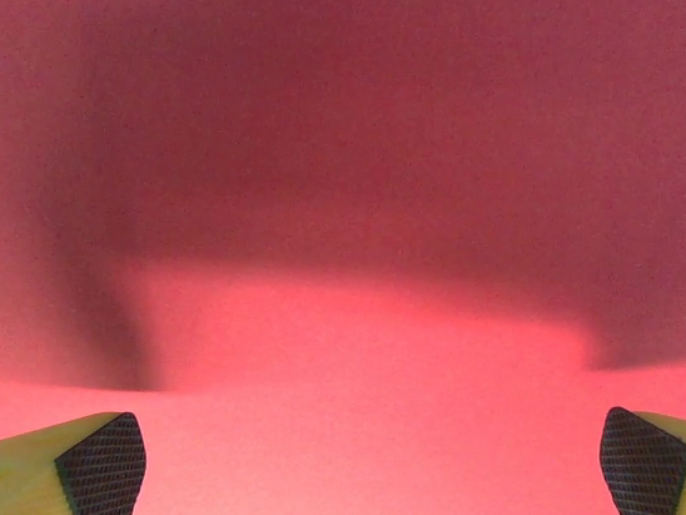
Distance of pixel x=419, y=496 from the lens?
That's 118 millimetres.
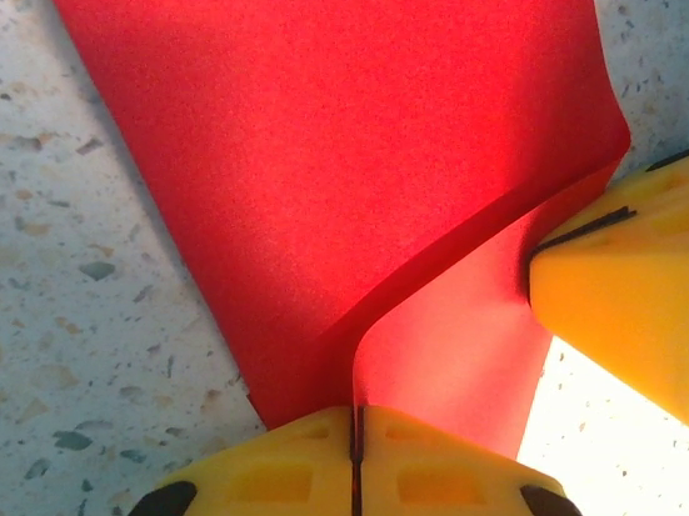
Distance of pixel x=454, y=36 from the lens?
That's 87 millimetres.
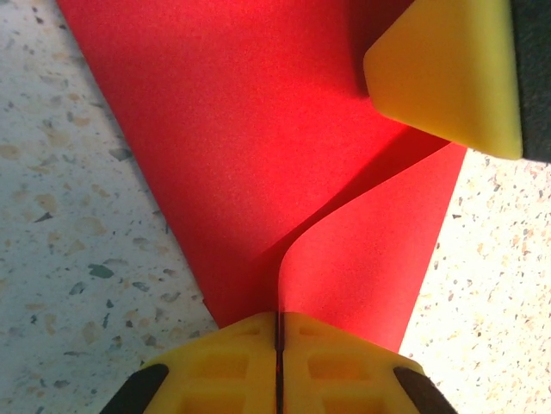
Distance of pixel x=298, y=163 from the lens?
That's 86 millimetres.
